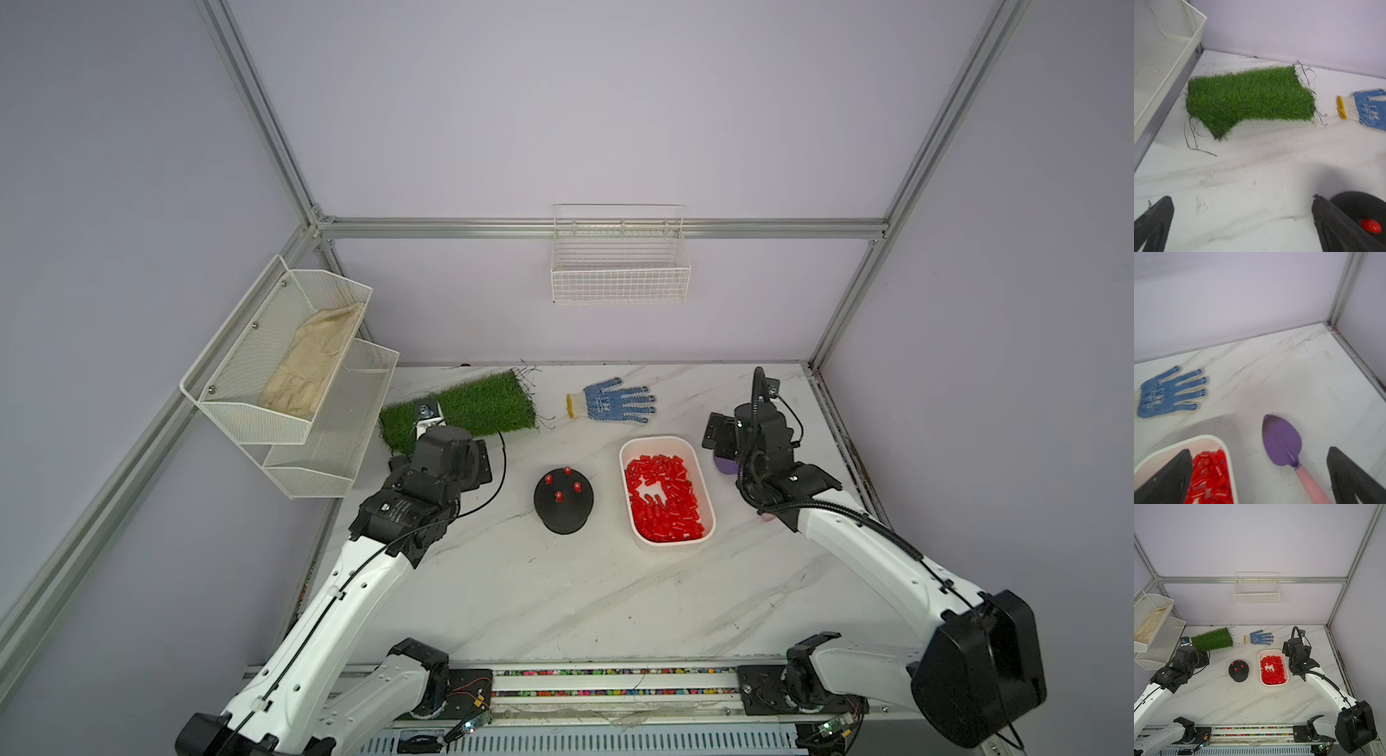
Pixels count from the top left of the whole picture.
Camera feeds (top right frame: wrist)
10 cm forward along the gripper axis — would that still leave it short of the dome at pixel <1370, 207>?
No.

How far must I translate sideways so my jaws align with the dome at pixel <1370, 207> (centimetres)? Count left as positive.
-18.0

